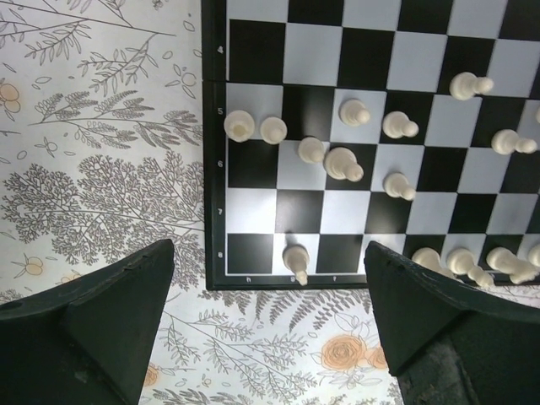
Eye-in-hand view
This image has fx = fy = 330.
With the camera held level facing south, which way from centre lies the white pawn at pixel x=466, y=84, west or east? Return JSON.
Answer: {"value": "west"}
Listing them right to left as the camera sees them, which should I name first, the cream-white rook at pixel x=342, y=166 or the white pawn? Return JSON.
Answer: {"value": "the white pawn"}
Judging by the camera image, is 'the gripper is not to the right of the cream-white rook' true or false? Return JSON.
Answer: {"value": "true"}
